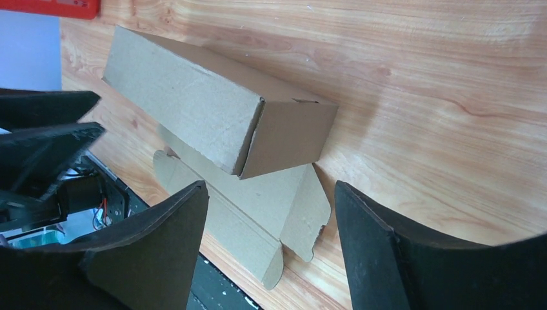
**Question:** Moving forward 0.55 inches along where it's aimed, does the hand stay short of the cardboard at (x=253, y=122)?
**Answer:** yes

